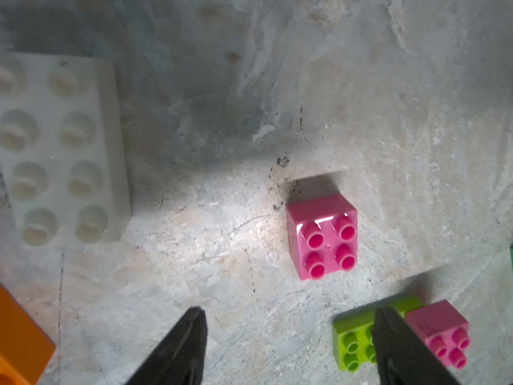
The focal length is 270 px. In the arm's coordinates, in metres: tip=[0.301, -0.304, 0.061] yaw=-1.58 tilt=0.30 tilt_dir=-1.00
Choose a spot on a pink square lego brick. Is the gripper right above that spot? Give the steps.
Pink square lego brick: pixel (322, 220)
Where the gripper would land: (264, 233)
Gap right in the image ≈ 0.026 m
Gap up in the image ≈ 0.013 m
Image right, in the arm's axes = (cos(yaw), sin(yaw)) = (cos(-1.58), sin(-1.58)) = (-0.009, -1.000)
Image up, in the arm's axes = (-sin(yaw), cos(yaw)) = (1.000, -0.009)
Move = gap right × image right + gap up × image up = 0.026 × (-0.009, -1.000) + 0.013 × (1.000, -0.009) = (0.013, -0.026) m
New position = tip + move = (0.301, -0.304) + (0.013, -0.026) = (0.314, -0.330) m
Distance to move = √(0.013² + (-0.026)²) = 0.029 m
Lined up (within 0.02 m)? 0.029 ≥ 0.02, so no
